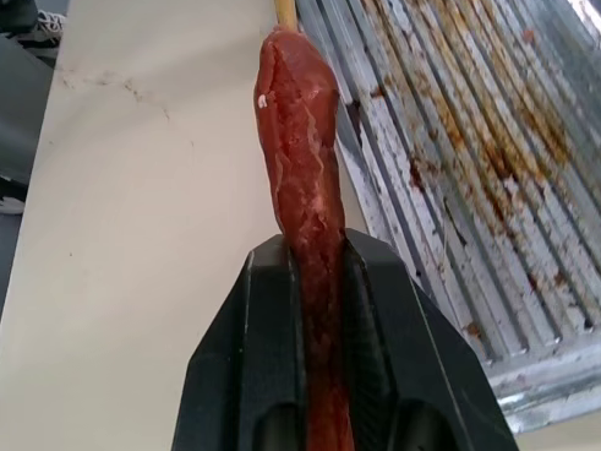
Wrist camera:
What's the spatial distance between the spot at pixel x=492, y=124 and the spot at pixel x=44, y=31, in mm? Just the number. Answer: 1078
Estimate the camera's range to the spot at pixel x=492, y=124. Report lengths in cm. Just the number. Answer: 19.8
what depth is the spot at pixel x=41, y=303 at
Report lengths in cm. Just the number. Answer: 17.2
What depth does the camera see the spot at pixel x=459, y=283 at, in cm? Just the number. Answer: 17.4
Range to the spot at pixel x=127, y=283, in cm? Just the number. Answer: 17.5
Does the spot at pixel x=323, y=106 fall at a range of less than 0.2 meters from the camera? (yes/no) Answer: yes
